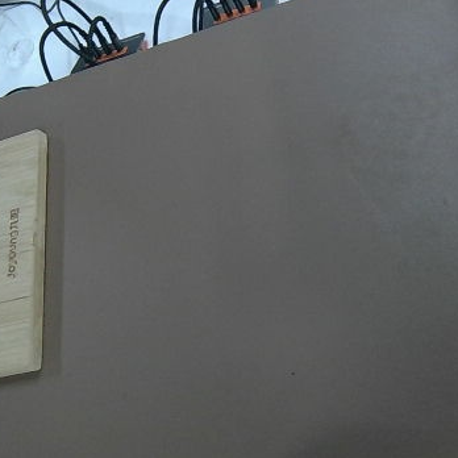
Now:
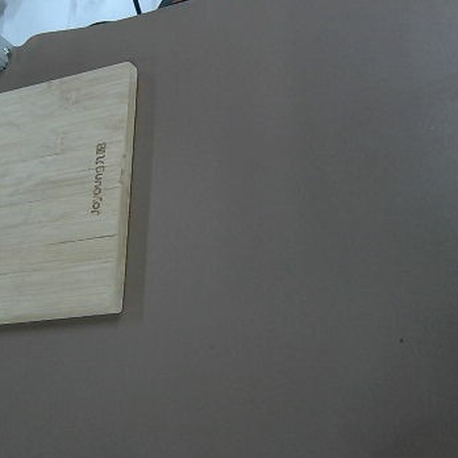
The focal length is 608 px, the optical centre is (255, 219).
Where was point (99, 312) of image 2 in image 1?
[18, 371]
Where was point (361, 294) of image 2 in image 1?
[256, 332]
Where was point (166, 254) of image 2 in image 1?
[80, 310]
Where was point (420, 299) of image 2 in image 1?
[307, 333]
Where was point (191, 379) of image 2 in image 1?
[107, 428]
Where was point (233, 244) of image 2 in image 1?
[140, 295]
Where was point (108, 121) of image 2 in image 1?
[20, 187]
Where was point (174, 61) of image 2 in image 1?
[81, 125]
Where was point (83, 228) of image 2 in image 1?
[0, 291]
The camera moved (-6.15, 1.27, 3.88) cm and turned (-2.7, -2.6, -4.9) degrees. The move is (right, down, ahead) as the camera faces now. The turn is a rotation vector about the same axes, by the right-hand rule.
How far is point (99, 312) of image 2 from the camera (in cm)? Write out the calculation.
Match in image 1: (18, 371)
Lens distortion: small
Without the rotation = (18, 371) rotated by (2.7, 2.6, 4.9) degrees = (41, 320)
Disparity in x = 41 - 99 = -58 px
Pixels from centre = 41 - 255 = -214 px
Depth = (focal length * move right - pixels from centre * move ahead) / disparity = (608 * (-6.15) - (-214) * 3.88) / (-58) = (-3739.2 - (-830.32)) / (-58) = -2908.88 / (-58) = 50.2 cm
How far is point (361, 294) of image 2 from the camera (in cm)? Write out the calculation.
Match in image 1: (256, 332)
Lens distortion: small
Without the rotation = (256, 332) rotated by (2.7, 2.6, 4.9) degrees = (275, 304)
Disparity in x = 275 - 361 = -86 px
Pixels from centre = 275 - 255 = 20 px
Depth = (focal length * move right - pixels from centre * move ahead) / disparity = (608 * (-6.15) - 20 * 3.88) / (-86) = (-3739.2 - 77.6) / (-86) = -3816.8 / (-86) = 44.4 cm
